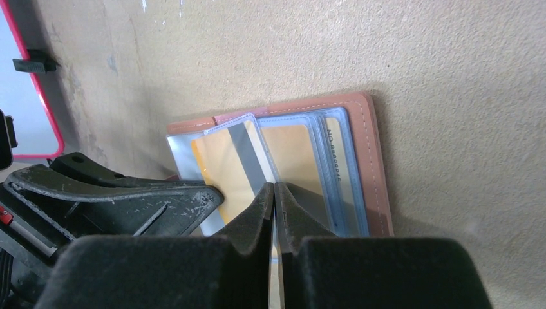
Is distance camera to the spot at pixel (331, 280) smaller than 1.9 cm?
No.
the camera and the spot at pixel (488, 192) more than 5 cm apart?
Yes.
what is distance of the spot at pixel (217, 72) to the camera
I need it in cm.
About 16.5 cm from the camera.
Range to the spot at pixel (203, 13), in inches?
Looks like 6.1 in.
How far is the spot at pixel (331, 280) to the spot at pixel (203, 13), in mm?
163 mm or so.
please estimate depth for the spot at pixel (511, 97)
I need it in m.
Maybe 0.086 m.
